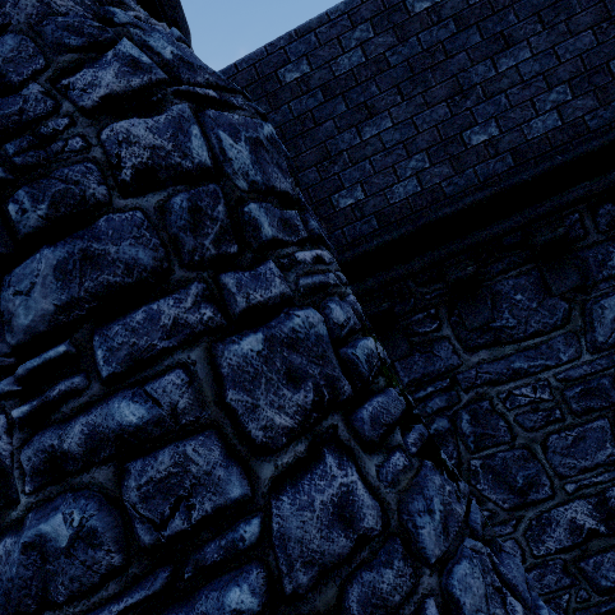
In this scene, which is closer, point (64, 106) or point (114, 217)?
point (114, 217)

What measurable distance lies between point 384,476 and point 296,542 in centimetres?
63

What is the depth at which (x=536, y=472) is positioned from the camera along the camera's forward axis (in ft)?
15.1

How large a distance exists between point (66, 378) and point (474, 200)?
3.87 m

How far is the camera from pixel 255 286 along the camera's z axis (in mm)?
2319

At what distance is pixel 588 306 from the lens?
4446 mm

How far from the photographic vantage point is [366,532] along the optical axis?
2083 mm

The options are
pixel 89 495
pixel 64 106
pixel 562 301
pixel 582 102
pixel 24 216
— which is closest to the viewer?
pixel 89 495

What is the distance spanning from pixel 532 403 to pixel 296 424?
12.1 ft

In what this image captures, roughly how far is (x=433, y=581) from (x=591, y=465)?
3543 millimetres

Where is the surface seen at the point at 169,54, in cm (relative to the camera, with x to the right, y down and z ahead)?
(-87, -160, 273)

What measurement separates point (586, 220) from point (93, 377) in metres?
5.00

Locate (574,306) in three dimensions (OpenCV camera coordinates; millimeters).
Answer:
(3066, -4, 4476)

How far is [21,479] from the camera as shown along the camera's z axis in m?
2.12

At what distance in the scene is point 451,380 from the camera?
4.78m

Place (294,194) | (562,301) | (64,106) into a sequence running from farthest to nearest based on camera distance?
(562,301)
(294,194)
(64,106)

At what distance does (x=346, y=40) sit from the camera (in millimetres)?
4484

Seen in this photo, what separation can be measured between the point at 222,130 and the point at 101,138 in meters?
0.66

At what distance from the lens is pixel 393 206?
4409 mm

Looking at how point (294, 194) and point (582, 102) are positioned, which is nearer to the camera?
point (294, 194)

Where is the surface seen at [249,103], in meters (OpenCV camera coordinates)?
(-0.40, -1.44, 3.01)

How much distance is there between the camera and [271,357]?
7.22 ft
